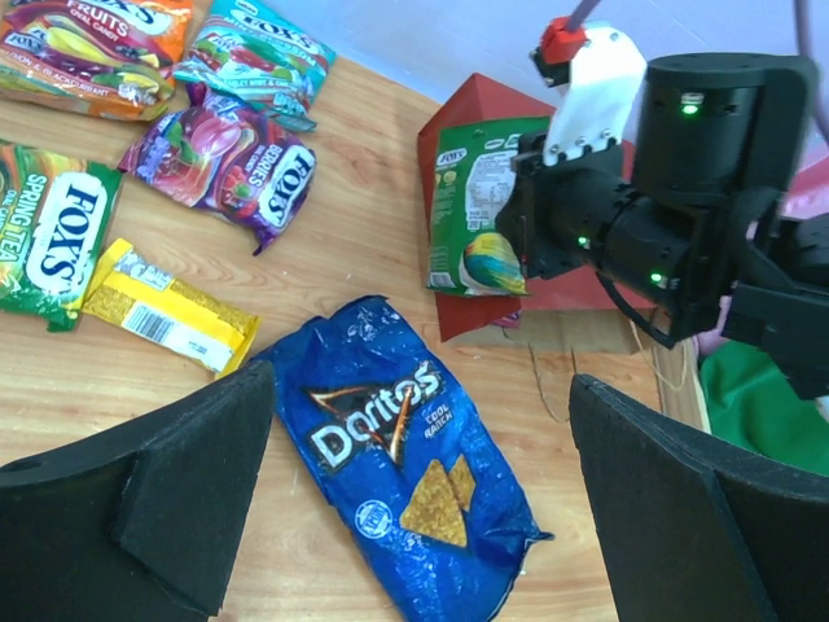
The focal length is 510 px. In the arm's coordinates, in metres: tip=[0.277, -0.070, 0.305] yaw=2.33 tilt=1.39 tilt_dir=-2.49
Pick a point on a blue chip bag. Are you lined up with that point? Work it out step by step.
Blue chip bag: at (393, 441)
Spot straight below the gripper: (219, 493)
Offset right in the picture ≈ 0.130 m
Offset up in the picture ≈ 0.053 m
Picture right, in the arm's axes = (cos(yaw), sin(yaw)) = (cos(2.33), sin(2.33)) = (-0.688, 0.725)
Picture up, in the arm's axes = (-sin(yaw), cos(yaw)) = (-0.725, -0.688)
Move = offset right * picture right + offset up * picture up = 0.130 * (-0.688, 0.725) + 0.053 * (-0.725, -0.688) = (-0.128, 0.058) m
Target = tip + move = (0.277, -0.070) + (-0.128, 0.058) = (0.149, -0.012) m
Distance to move = sqrt((-0.128)^2 + 0.058^2) = 0.141 m
Lined up (within 0.02 m)? 0.141 >= 0.02, so no
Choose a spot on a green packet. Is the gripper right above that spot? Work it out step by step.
Green packet: at (58, 197)
Spot straight below the gripper: (219, 493)
Offset right in the picture ≈ -0.158 m
Offset up in the picture ≈ 0.183 m
Picture right, in the arm's axes = (cos(yaw), sin(yaw)) = (cos(2.33), sin(2.33)) = (-0.688, 0.725)
Picture up, in the arm's axes = (-sin(yaw), cos(yaw)) = (-0.725, -0.688)
Move = offset right * picture right + offset up * picture up = -0.158 * (-0.688, 0.725) + 0.183 * (-0.725, -0.688) = (-0.024, -0.240) m
Target = tip + move = (0.277, -0.070) + (-0.024, -0.240) = (0.253, -0.310) m
Distance to move = sqrt((-0.024)^2 + (-0.240)^2) = 0.241 m
Lined up (within 0.02 m)? 0.241 >= 0.02, so no
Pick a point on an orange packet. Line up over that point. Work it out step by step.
Orange packet: at (87, 57)
Spot straight below the gripper: (219, 493)
Offset right in the picture ≈ -0.178 m
Offset up in the picture ≈ 0.314 m
Picture right, in the arm's axes = (cos(yaw), sin(yaw)) = (cos(2.33), sin(2.33)) = (-0.688, 0.725)
Picture up, in the arm's axes = (-sin(yaw), cos(yaw)) = (-0.725, -0.688)
Move = offset right * picture right + offset up * picture up = -0.178 * (-0.688, 0.725) + 0.314 * (-0.725, -0.688) = (-0.105, -0.345) m
Target = tip + move = (0.277, -0.070) + (-0.105, -0.345) = (0.172, -0.415) m
Distance to move = sqrt((-0.105)^2 + (-0.345)^2) = 0.361 m
Already lined up (within 0.02 m)? 0.361 >= 0.02, so no
